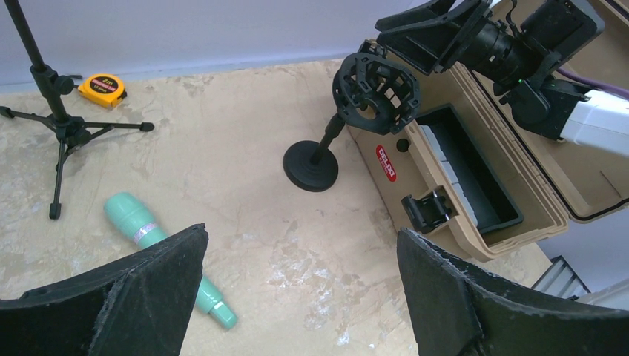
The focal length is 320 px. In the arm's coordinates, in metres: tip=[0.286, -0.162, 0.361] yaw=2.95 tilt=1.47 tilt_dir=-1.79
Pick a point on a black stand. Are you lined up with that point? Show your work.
Black stand: at (374, 81)
Spot straight below the gripper: (222, 344)
Gap right in the image ≈ 0.104 m
Gap up in the image ≈ 0.250 m
Image right, in the arm's axes = (cos(yaw), sin(yaw)) = (cos(2.95), sin(2.95)) = (-0.982, 0.190)
Image up, in the arm's axes = (-sin(yaw), cos(yaw)) = (-0.190, -0.982)
Move = gap right × image right + gap up × image up = 0.104 × (-0.982, 0.190) + 0.250 × (-0.190, -0.982) = (-0.150, -0.226) m
Target = tip + move = (0.286, -0.162) + (-0.150, -0.226) = (0.136, -0.388) m
Length of the move = √((-0.150)² + (-0.226)²) = 0.271 m
Lined up (within 0.02 m)? 0.271 ≥ 0.02, so no
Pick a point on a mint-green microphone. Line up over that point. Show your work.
Mint-green microphone: at (130, 215)
Spot straight below the gripper: (222, 344)
Gap right in the image ≈ -0.149 m
Gap up in the image ≈ 0.138 m
Image right, in the arm's axes = (cos(yaw), sin(yaw)) = (cos(2.95), sin(2.95)) = (-0.982, 0.190)
Image up, in the arm's axes = (-sin(yaw), cos(yaw)) = (-0.190, -0.982)
Move = gap right × image right + gap up × image up = -0.149 × (-0.982, 0.190) + 0.138 × (-0.190, -0.982) = (0.120, -0.164) m
Target = tip + move = (0.286, -0.162) + (0.120, -0.164) = (0.406, -0.326) m
Length of the move = √(0.120² + (-0.164)²) = 0.203 m
Lined up before the move (within 0.02 m)? 0.203 ≥ 0.02, so no
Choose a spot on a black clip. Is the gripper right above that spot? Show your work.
Black clip: at (429, 213)
Spot straight below the gripper: (222, 344)
Gap right in the image ≈ 0.254 m
Gap up in the image ≈ 0.168 m
Image right, in the arm's axes = (cos(yaw), sin(yaw)) = (cos(2.95), sin(2.95)) = (-0.982, 0.190)
Image up, in the arm's axes = (-sin(yaw), cos(yaw)) = (-0.190, -0.982)
Move = gap right × image right + gap up × image up = 0.254 × (-0.982, 0.190) + 0.168 × (-0.190, -0.982) = (-0.281, -0.117) m
Target = tip + move = (0.286, -0.162) + (-0.281, -0.117) = (0.005, -0.279) m
Length of the move = √((-0.281)² + (-0.117)²) = 0.304 m
Lined up (within 0.02 m)? 0.304 ≥ 0.02, so no
